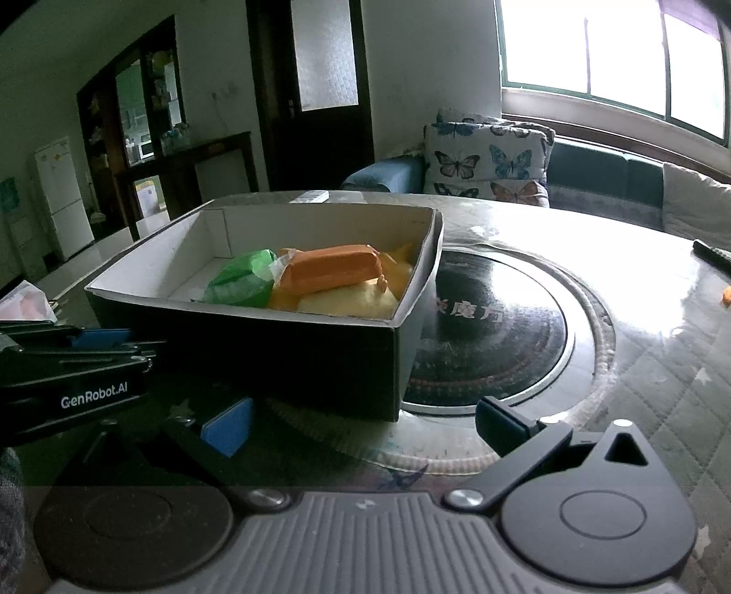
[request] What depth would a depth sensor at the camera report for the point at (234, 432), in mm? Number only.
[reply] 108
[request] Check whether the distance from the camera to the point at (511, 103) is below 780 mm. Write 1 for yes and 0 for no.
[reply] 0
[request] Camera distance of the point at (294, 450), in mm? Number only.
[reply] 187
